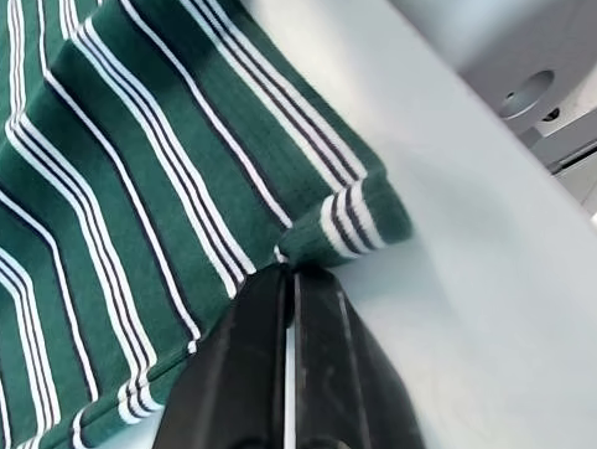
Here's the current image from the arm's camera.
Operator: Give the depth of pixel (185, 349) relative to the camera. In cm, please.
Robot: Maybe 11 centimetres.
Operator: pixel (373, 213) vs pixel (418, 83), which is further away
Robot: Pixel (418, 83) lies farther out.
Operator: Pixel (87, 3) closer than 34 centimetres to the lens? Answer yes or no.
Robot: yes
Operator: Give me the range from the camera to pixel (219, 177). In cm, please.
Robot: 12 centimetres or so.
